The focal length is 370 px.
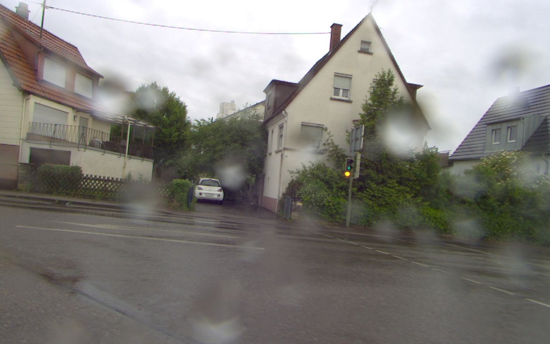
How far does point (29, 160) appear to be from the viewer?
1752 cm

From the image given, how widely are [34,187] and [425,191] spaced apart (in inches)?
687

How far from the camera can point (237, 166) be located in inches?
905

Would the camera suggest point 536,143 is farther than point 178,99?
No

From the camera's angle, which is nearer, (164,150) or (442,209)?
(442,209)

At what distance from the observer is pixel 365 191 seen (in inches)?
683

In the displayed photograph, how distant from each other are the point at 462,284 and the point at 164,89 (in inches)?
1159

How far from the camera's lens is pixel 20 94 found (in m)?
17.5

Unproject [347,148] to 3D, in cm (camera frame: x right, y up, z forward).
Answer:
(392, 125, 2037)

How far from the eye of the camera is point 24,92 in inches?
676

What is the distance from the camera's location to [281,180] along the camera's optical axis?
19717mm

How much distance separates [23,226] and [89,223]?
1.65 metres

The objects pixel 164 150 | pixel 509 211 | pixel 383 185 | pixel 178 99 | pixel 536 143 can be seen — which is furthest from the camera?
pixel 178 99

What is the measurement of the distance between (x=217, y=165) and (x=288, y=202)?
6145 mm

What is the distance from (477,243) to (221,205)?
13615 mm

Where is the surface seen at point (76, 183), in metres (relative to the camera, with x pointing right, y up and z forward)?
(-7.99, -0.43, 14.75)

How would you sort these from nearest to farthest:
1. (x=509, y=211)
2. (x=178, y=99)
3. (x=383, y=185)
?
(x=383, y=185) → (x=509, y=211) → (x=178, y=99)

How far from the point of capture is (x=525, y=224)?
61.9ft

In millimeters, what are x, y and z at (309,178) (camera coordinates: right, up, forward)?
(1654, -330, 17860)

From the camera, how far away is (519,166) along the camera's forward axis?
21.3 m

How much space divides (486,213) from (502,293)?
1282cm

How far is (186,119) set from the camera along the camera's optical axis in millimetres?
32759

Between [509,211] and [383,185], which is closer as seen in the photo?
[383,185]
